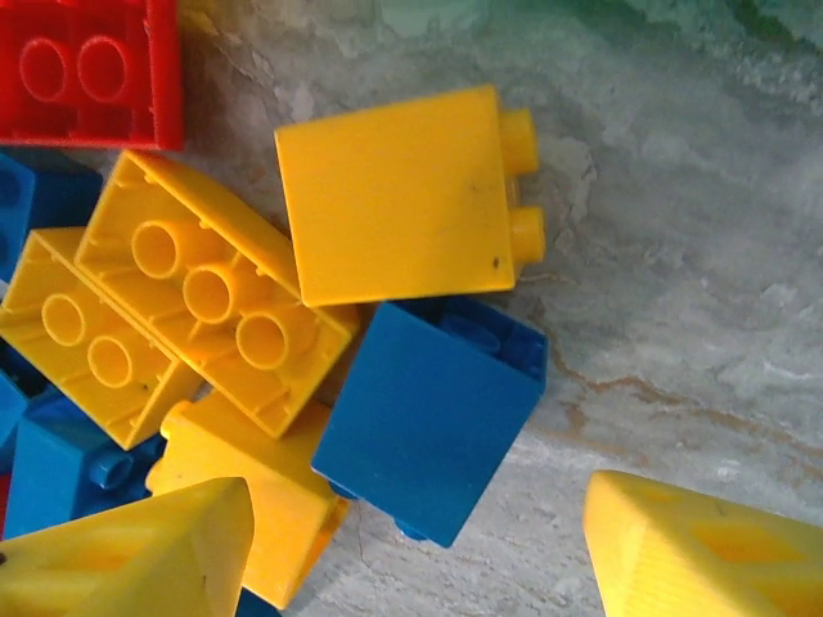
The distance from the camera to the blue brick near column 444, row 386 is 90 millimeters.
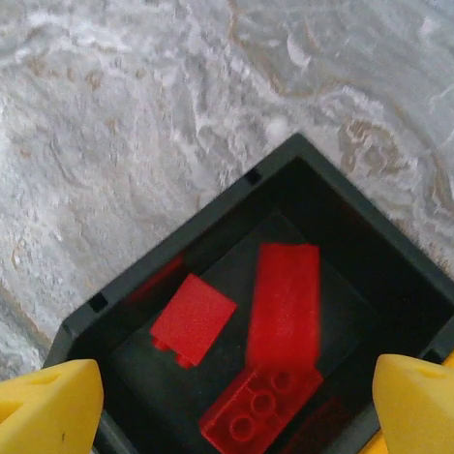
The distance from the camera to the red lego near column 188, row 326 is 205 millimeters.
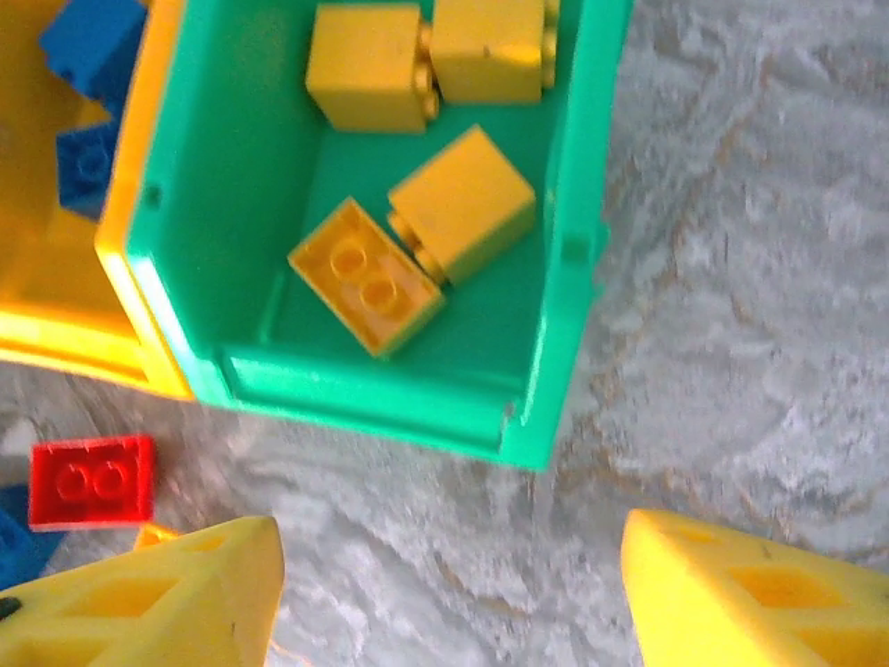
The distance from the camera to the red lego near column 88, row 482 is 203 millimeters.
